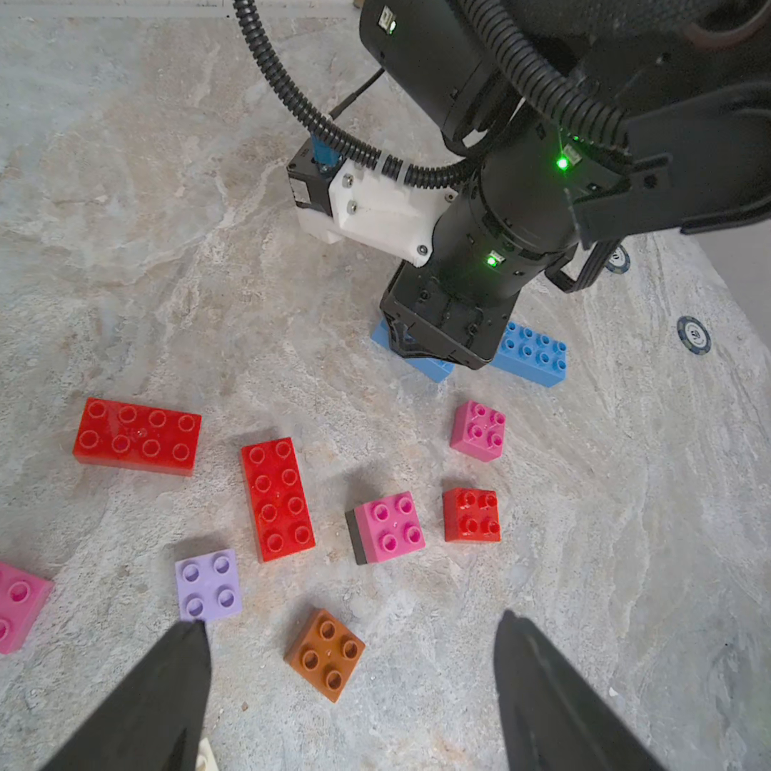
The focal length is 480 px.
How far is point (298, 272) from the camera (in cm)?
35.5
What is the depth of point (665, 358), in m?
0.454
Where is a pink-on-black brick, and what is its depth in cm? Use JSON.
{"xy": [386, 525], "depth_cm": 28.9}
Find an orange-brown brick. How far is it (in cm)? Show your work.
Pixel: (327, 654)
Edge pixels: (301, 636), (352, 671)
Size in the image = √((352 - 301)² + (671 - 636)²) = 62 px
Actual size ≈ 3.3 cm
Distance = focal length · actual size / size in the image = 480 · 3.3 / 62 = 25.5 cm
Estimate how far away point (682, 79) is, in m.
0.151
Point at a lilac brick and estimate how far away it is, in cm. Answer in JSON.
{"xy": [208, 585], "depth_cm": 24.9}
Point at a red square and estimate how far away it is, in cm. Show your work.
Pixel: (472, 515)
Edge pixels: (444, 515), (498, 515)
Size in the image = 498 - 444 = 54 px
Actual size ≈ 3.7 cm
Distance = focal length · actual size / size in the image = 480 · 3.7 / 54 = 32.9 cm
